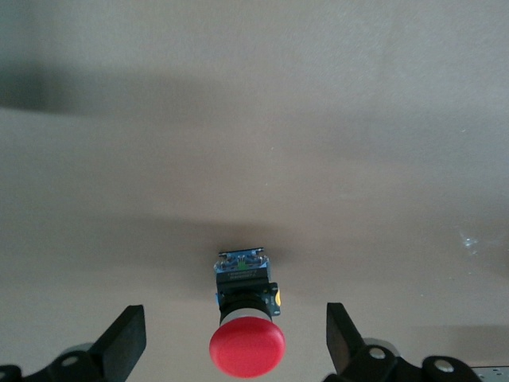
how far to the red button near (248, 346) from the fingertips
(A) 2 centimeters
(B) 7 centimeters
(C) 4 centimeters
Answer: A
